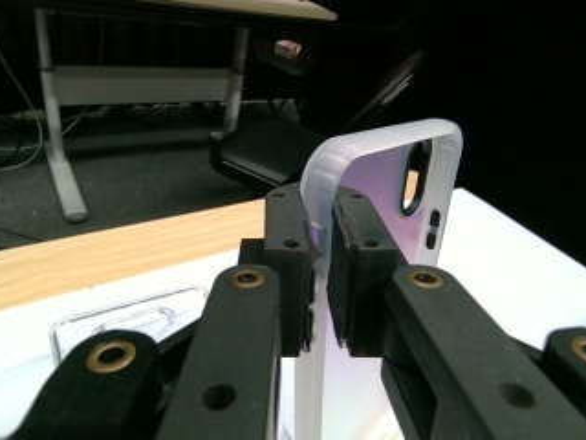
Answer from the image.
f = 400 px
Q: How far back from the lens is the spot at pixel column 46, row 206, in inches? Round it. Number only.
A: 54
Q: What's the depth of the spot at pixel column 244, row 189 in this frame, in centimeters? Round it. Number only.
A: 172
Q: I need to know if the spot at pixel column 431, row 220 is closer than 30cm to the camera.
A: yes
